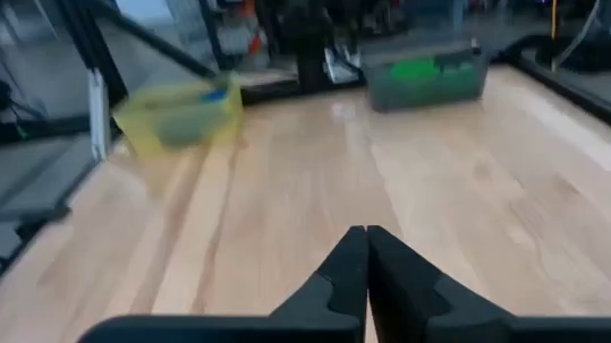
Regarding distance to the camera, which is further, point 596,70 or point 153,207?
point 596,70

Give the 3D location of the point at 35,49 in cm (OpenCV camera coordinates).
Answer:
(-46.7, -21.3, 66.4)

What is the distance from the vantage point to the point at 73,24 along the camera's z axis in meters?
0.596

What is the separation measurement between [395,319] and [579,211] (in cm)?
34.9

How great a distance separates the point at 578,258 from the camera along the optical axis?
0.283m

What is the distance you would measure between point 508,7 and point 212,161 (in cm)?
403.4

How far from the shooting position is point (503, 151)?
1.402 feet

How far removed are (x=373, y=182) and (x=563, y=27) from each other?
125.15 inches

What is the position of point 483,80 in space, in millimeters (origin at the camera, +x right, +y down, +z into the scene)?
(269, -137, 539)

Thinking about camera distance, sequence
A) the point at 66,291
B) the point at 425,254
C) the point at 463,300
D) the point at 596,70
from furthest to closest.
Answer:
the point at 596,70 > the point at 66,291 > the point at 425,254 > the point at 463,300

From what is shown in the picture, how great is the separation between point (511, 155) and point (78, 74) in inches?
28.70

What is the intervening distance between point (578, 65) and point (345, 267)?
9.950 feet

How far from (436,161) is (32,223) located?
1.645 ft

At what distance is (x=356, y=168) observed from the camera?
1.486 ft

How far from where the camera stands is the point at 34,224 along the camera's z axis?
0.466 metres

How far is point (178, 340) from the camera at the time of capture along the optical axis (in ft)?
0.118

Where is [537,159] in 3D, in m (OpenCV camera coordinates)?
(0.267, -0.014, 0.403)

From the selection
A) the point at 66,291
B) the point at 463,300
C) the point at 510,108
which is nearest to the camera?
the point at 463,300

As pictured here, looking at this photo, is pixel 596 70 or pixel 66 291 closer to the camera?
pixel 66 291

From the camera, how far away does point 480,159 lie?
16.65 inches

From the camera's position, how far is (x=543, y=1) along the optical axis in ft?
10.612

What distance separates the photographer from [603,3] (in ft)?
7.780

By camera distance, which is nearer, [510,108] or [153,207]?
[153,207]
